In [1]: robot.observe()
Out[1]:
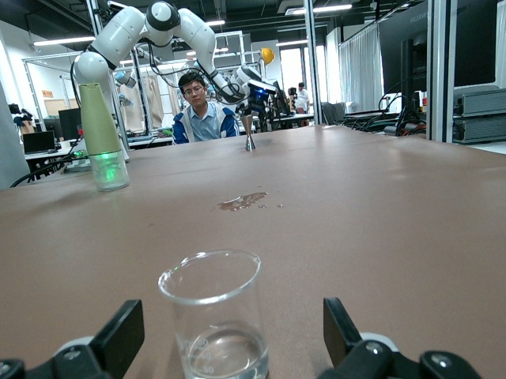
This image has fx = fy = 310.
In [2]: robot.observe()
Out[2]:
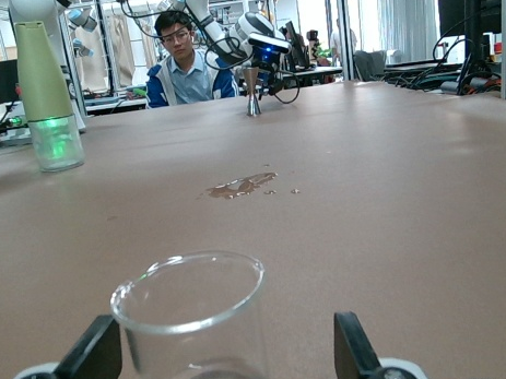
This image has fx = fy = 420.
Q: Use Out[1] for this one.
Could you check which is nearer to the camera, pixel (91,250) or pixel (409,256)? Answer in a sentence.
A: Pixel (409,256) is nearer the lens.
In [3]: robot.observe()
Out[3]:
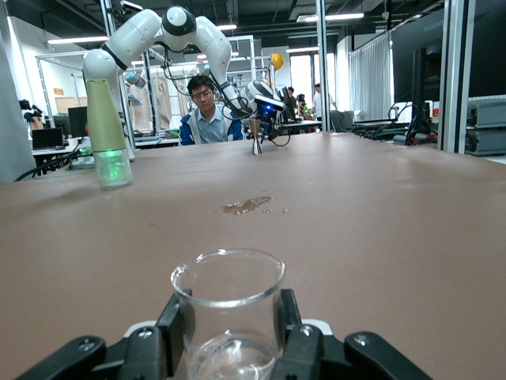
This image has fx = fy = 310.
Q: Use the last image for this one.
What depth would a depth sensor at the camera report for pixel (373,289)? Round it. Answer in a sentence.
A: It's about 22 cm away.
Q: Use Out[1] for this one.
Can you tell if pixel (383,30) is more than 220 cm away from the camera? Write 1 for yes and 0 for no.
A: 0
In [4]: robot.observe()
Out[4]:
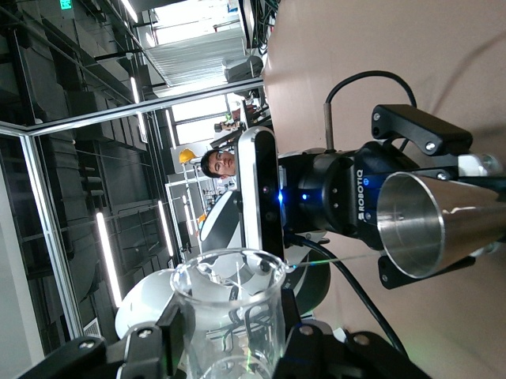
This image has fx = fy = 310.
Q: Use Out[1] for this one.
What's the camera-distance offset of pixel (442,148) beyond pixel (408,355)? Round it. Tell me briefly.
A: Roughly 50 cm farther from the camera.
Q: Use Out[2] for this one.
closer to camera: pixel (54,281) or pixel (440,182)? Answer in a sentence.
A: I'd say pixel (54,281).
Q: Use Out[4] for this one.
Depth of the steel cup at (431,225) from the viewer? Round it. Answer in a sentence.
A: The camera is 15 cm from the steel cup at (431,225).
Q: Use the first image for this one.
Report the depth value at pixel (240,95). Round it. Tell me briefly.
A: About 111 cm from the camera.
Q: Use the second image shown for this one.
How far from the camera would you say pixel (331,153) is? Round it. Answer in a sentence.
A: It's about 56 cm away.
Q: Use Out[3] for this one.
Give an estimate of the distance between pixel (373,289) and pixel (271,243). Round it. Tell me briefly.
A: About 12 cm apart.
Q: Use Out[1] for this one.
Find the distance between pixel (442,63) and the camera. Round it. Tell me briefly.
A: Roughly 64 cm from the viewpoint.
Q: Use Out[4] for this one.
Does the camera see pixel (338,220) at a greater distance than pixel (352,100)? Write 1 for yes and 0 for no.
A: 0
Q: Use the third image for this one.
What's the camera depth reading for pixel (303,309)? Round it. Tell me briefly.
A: 20 cm, roughly.
